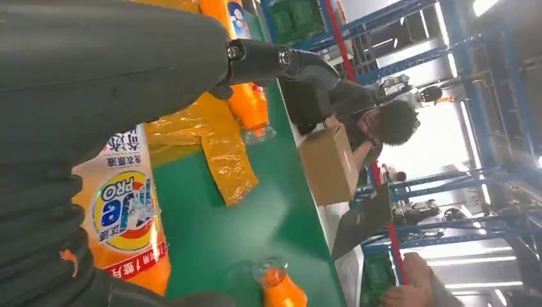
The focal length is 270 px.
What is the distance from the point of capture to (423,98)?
3.023m

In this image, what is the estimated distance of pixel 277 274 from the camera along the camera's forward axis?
0.449m

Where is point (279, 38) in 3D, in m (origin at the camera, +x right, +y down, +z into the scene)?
(0.050, -1.101, 2.575)

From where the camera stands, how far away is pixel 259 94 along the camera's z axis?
19.83 inches

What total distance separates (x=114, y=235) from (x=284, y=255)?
0.439 m

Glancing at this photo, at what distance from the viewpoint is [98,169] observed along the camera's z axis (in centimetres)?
19.6

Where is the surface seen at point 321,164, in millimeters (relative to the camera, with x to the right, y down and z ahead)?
(147, 27, 850)

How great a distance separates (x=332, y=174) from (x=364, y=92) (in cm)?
72.1

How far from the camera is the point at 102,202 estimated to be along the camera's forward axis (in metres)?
0.194

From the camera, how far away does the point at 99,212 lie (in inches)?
7.48

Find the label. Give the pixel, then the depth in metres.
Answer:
(124,210), 0.208 metres

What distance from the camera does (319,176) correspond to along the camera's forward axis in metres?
0.858

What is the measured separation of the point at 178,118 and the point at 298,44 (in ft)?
7.862

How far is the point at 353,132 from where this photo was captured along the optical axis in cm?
134.8

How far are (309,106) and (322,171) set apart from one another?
208 millimetres
